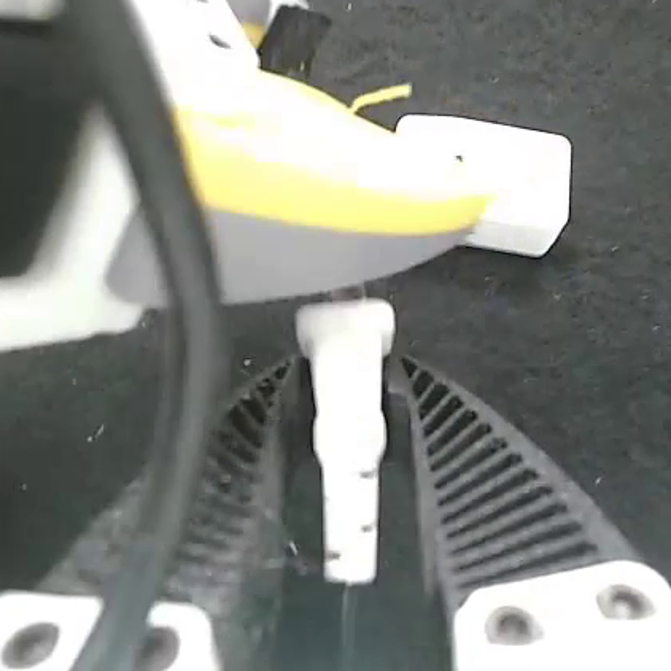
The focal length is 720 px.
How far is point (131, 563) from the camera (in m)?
0.079
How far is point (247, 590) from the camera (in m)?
0.082
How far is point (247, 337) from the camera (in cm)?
19.2
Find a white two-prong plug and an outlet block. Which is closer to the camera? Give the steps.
White two-prong plug: pixel (345, 449), depth: about 11.5 cm
Outlet block: pixel (512, 188), depth: about 19.3 cm
Compare the depths: 11.5 < 19.3
Closer: white two-prong plug
